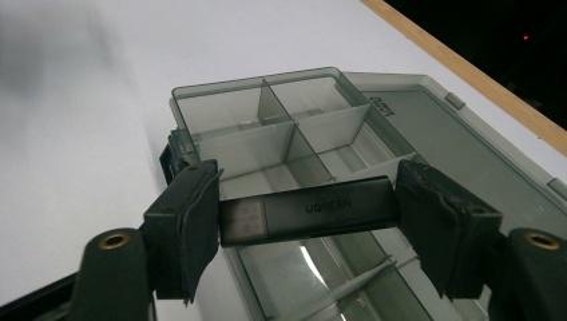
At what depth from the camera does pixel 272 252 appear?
0.169 meters

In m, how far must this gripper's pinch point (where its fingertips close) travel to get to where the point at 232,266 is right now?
0.075

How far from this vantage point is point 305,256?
17.1 centimetres

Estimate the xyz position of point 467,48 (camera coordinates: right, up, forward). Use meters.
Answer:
(0.824, 0.501, 1.282)

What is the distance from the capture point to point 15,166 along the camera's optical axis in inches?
6.93

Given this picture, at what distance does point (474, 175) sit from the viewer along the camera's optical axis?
0.238 meters

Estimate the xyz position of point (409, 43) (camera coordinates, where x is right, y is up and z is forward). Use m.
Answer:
(0.171, 0.158, 0.387)

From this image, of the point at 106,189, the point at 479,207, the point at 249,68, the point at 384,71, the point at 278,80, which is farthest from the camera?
the point at 384,71

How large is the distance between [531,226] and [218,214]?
24.2 centimetres

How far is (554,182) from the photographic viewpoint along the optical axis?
9.28 inches

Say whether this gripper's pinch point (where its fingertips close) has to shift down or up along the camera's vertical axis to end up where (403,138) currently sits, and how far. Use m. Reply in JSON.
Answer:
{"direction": "up", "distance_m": 0.023}

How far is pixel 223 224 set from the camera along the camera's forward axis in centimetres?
8.5

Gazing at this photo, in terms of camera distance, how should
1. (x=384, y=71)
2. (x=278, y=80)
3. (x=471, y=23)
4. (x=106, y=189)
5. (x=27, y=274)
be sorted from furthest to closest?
(x=471, y=23) > (x=384, y=71) > (x=278, y=80) > (x=106, y=189) > (x=27, y=274)

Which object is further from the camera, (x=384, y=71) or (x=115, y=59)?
(x=384, y=71)

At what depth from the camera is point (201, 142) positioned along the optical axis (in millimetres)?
159

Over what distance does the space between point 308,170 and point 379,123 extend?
0.066 m

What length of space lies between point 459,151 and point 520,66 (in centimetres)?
135.7

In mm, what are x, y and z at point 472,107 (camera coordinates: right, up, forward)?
(203, 57, 306)

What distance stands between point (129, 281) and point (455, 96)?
0.325 metres

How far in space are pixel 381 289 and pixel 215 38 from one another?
11.27 inches

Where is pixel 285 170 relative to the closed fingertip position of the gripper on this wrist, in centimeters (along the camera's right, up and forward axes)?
(-0.7, 0.2, 9.6)

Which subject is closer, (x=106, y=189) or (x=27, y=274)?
(x=27, y=274)

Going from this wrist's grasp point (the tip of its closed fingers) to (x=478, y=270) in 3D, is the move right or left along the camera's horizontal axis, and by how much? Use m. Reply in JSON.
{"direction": "right", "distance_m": 0.034}

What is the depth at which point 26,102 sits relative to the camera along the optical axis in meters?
0.210

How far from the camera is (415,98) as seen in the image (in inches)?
11.35

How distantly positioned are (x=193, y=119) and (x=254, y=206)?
13.5 cm

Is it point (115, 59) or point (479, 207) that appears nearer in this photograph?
point (479, 207)
